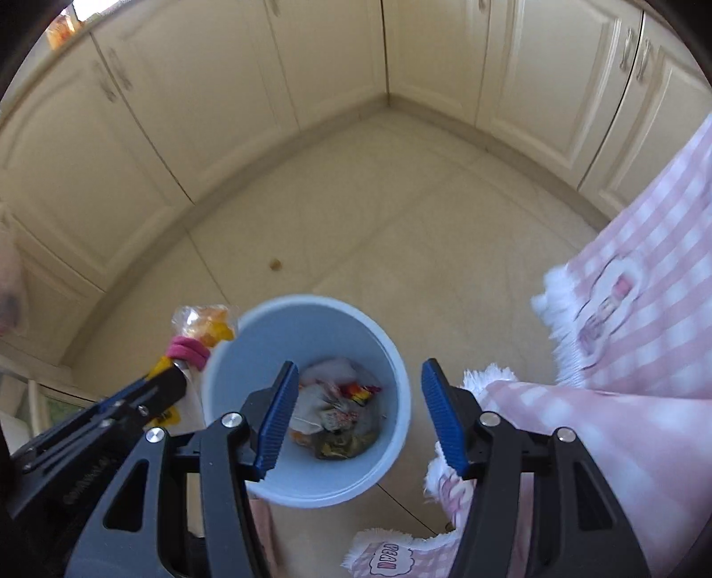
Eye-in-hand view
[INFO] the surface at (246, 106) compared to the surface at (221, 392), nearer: surface at (221, 392)
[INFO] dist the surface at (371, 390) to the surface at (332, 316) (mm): 209
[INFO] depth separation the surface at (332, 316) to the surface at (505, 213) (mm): 341
